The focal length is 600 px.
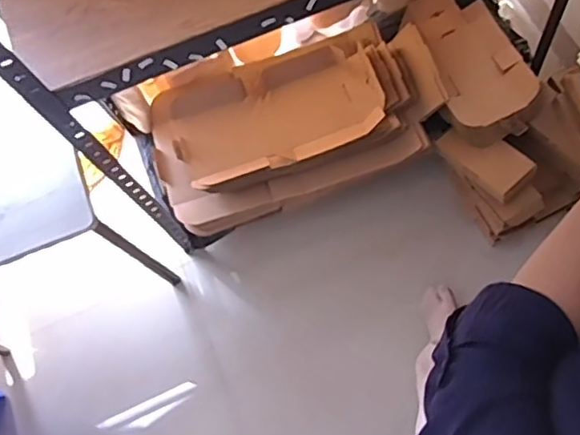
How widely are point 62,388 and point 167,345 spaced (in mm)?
266

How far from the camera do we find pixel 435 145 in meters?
1.279

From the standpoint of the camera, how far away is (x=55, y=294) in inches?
61.61

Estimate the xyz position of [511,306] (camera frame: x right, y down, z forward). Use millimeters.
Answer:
(137, 55, 356)

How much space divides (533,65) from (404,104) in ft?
1.033

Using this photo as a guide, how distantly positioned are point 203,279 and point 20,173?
1.673 ft

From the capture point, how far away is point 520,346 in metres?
0.334

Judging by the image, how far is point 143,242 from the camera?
145.3 centimetres

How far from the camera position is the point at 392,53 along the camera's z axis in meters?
1.338

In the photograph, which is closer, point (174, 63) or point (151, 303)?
point (174, 63)

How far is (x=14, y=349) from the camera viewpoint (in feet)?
4.900

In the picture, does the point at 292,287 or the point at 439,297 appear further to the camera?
the point at 292,287

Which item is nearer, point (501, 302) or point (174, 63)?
point (501, 302)

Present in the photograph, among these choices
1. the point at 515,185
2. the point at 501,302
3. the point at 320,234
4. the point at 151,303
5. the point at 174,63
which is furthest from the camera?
the point at 151,303

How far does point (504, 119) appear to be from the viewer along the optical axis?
1246 mm

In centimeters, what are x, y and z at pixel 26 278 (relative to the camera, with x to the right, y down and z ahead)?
(-62.6, 14.4, 153.2)

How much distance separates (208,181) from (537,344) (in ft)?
3.356

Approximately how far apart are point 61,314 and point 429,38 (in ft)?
3.676

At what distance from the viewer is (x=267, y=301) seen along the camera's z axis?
4.956 feet

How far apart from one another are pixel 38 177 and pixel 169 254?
1.379 feet

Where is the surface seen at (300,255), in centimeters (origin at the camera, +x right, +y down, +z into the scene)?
(3.1, 9.3, 149.9)

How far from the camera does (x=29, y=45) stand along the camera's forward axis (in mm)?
857

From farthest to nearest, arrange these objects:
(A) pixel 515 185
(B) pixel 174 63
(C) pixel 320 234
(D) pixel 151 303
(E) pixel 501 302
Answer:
(D) pixel 151 303 → (C) pixel 320 234 → (A) pixel 515 185 → (B) pixel 174 63 → (E) pixel 501 302
